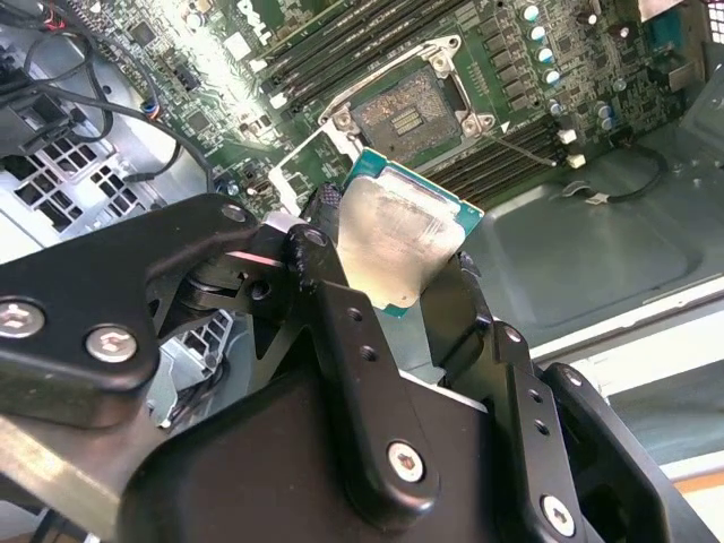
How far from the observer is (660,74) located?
0.272m

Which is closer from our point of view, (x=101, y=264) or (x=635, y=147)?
(x=101, y=264)

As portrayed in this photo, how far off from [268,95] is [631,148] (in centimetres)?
24.3

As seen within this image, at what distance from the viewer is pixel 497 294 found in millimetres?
273

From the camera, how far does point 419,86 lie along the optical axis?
0.286 meters

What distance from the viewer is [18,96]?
0.769 feet

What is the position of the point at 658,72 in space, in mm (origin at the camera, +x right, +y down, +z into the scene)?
(184, -121, 272)

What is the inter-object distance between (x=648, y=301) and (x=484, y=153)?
15.0 centimetres

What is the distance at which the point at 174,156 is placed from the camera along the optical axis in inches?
12.65

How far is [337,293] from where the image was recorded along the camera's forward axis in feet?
0.299

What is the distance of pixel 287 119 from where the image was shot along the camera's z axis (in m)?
0.302

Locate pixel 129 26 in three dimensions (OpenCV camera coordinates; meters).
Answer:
(-0.140, -0.148, 0.270)

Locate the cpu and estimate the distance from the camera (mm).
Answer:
[390,240], 142 mm

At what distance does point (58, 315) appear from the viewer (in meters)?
0.060

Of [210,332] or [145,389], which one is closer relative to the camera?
[145,389]

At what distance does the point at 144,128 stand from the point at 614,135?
0.329m

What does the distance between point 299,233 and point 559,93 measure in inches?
9.79

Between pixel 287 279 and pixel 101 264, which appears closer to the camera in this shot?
pixel 101 264
